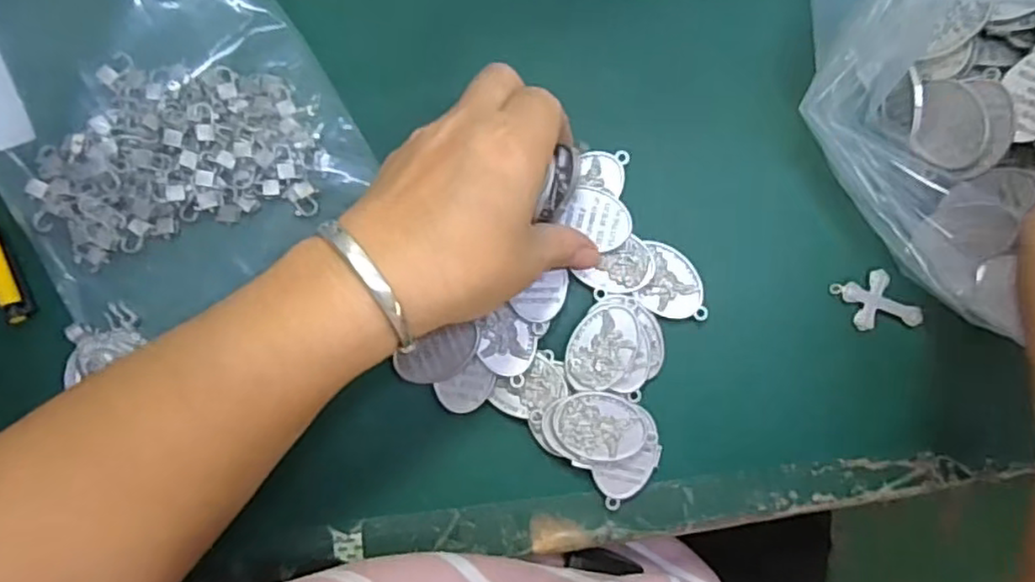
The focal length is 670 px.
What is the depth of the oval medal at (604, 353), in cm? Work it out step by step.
Edge pixels: (604, 303), (604, 392)
True size ≈ 4.0 cm
Size in pixels = 392 - 303 = 89 px
Depth = focal length · true size / size in pixels = 670 · 4.0 / 89 = 30.1 cm
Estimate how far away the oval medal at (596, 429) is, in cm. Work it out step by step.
Edge pixels: (542, 425), (649, 425)
True size ≈ 4.7 cm
Size in pixels = 649 - 542 = 107 px
Depth = focal length · true size / size in pixels = 670 · 4.7 / 107 = 29.4 cm
